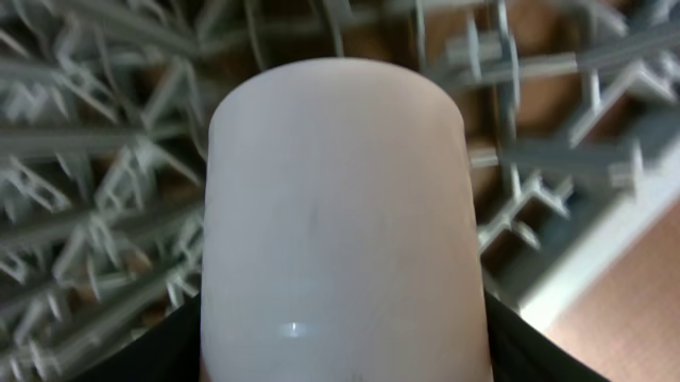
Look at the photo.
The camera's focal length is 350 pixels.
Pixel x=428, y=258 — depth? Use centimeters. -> 7.1 centimeters
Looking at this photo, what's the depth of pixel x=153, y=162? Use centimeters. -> 18.3 centimeters
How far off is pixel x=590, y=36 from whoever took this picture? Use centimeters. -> 15.4 centimeters
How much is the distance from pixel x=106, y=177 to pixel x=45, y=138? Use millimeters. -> 63 millimeters
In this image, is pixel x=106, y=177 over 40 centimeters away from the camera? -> no
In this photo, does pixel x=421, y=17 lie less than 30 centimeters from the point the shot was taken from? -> yes
